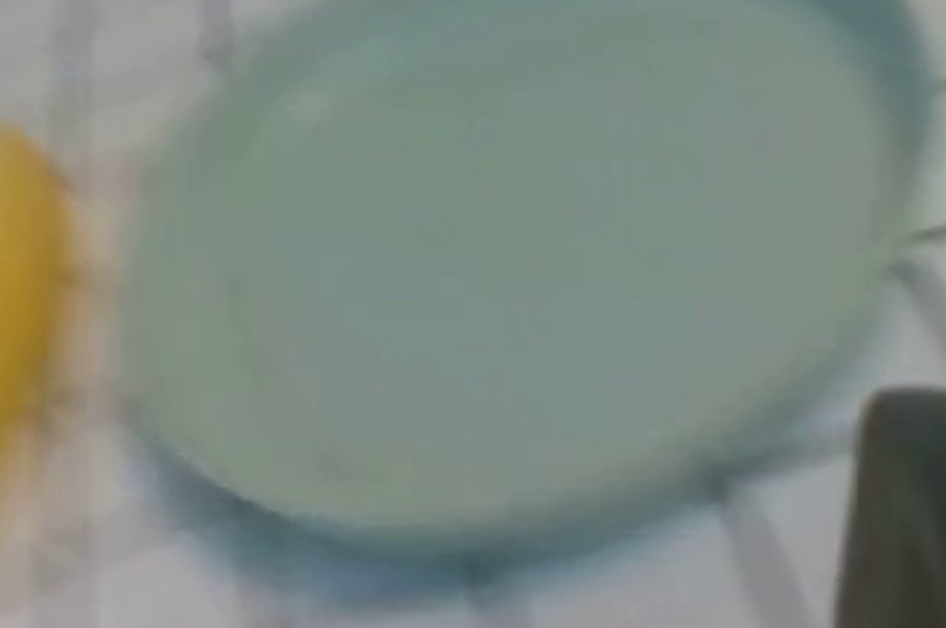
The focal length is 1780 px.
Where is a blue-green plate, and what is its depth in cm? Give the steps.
Location: (536, 218)
Edges: (128, 304), (921, 146)
Size in the image = sqrt((921 - 128)**2 + (304 - 146)**2) = 809 px
True size ~ 18.1 cm
Distance from the camera = focal length * true size / size in the image = 1780 * 18.1 / 809 = 39.8 cm
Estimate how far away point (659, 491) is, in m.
0.33
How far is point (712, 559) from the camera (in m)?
0.33
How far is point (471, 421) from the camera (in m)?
0.37
